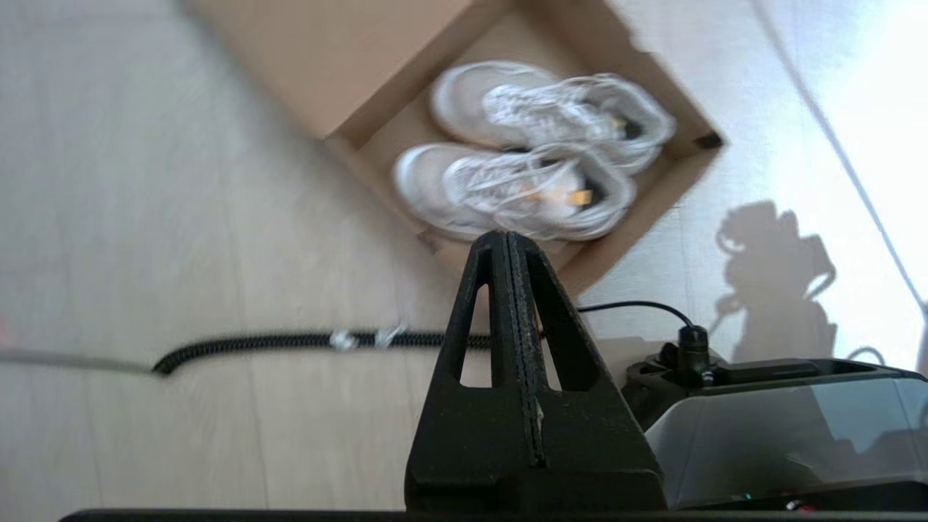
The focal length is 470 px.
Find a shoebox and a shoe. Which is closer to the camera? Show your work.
Shoebox: at (346, 59), depth ≈ 52.9 cm
Shoe: at (504, 106), depth ≈ 58.7 cm
Comparison: 52.9 < 58.7
Closer: shoebox
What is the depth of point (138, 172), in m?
0.595
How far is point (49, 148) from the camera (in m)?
0.582
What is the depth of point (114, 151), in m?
0.590
